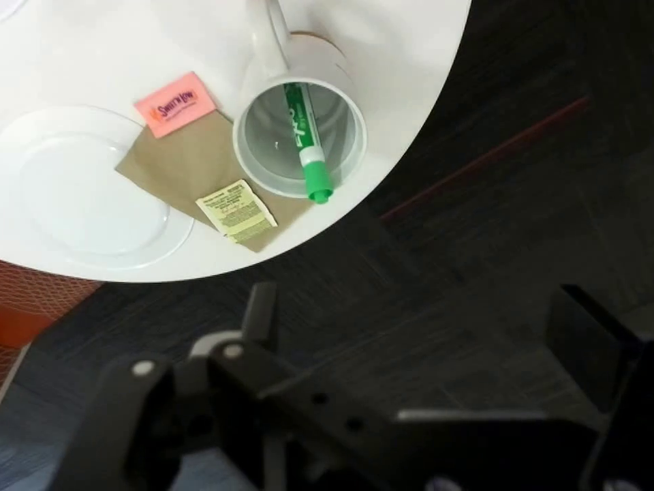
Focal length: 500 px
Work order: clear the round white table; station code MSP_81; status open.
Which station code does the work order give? MSP_81
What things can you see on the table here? On the table are a white mug with a green marker in it, a white plate, a brown napkin, a pink packet and a pale yellow packet.
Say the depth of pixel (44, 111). It's roughly 1.4 ft from the lens.
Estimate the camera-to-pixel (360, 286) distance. Roughly 5.2 ft.
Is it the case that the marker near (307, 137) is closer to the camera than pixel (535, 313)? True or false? true
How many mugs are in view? There is one mug.
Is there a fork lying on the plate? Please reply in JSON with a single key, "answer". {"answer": "no"}
